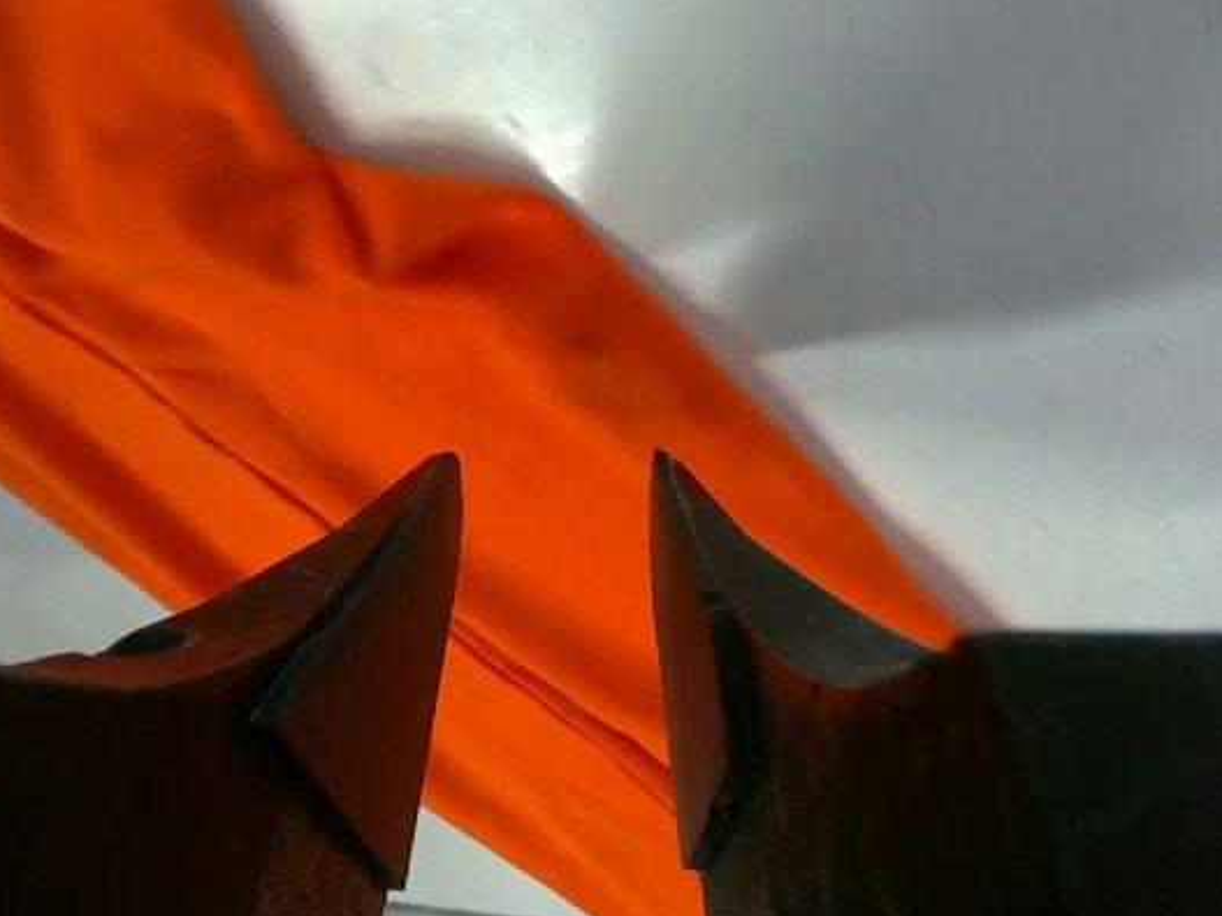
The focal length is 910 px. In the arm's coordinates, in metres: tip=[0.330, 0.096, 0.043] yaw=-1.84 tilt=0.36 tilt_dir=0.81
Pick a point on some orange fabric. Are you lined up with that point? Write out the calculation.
Orange fabric: at (186, 323)
Going straight down, the gripper lands at: (606, 368)
Gap right in the picture ~ -0.090 m
Gap up in the picture ~ -0.007 m (measured parallel to the ground, though from here the point appears above the landing spot)
Picture right, in the arm's axes = (cos(yaw), sin(yaw)) = (cos(-1.84), sin(-1.84)) = (-0.266, -0.964)
Picture up, in the arm's axes = (-sin(yaw), cos(yaw)) = (0.964, -0.266)
Move = gap right * picture right + gap up * picture up = -0.090 * (-0.266, -0.964) + (-0.007) * (0.964, -0.266) = (0.017, 0.089) m
Goal = tip + move = (0.330, 0.096) + (0.017, 0.089) = (0.347, 0.185) m
Length of the move = sqrt(0.017**2 + 0.089**2) = 0.091 m
Lined up (within 0.02 m)? 0.091 >= 0.02, so no
